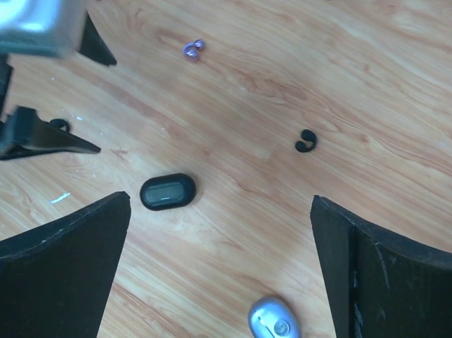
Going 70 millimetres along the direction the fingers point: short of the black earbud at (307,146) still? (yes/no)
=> yes
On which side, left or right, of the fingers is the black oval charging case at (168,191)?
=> With the gripper as reference, the black oval charging case sits to the left.
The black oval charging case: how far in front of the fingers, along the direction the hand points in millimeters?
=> The forward distance from the fingertips along the tool axis to the black oval charging case is 118 millimetres.
